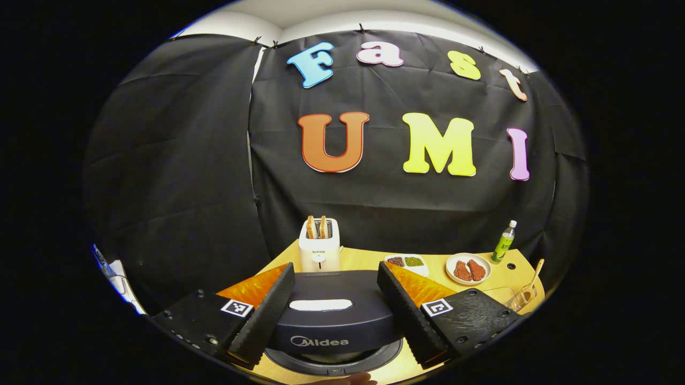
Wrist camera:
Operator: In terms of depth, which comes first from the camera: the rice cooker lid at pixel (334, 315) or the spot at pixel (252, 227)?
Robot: The rice cooker lid at pixel (334, 315).
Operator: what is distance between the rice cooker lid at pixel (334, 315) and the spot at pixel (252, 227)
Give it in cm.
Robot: Around 89.8 cm.
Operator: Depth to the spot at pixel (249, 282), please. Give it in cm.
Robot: Around 9.9 cm.
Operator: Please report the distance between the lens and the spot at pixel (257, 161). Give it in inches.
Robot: Around 31.8 in.
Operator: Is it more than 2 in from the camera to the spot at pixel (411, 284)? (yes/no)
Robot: Yes.
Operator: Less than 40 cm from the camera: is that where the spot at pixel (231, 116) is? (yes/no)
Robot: No.
